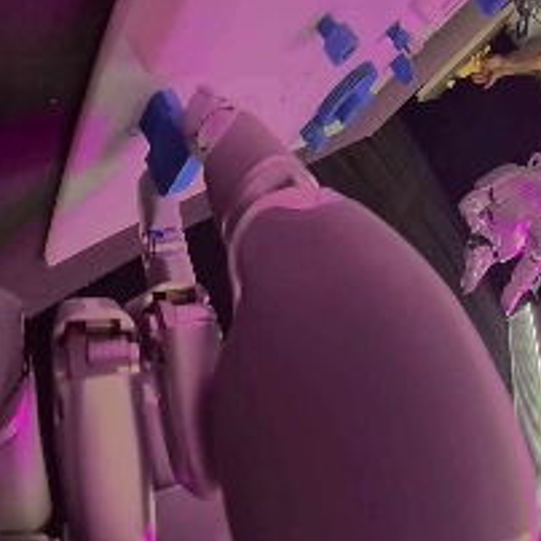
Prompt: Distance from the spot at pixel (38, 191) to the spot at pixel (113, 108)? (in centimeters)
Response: ~4.2 cm

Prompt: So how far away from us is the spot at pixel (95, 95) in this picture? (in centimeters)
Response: ~9.4 cm

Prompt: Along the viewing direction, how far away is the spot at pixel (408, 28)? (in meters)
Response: ~0.238 m

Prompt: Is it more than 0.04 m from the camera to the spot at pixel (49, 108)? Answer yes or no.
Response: yes

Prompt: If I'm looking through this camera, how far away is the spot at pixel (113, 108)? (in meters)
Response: ~0.106 m

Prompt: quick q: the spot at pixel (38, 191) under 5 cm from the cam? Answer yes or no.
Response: no

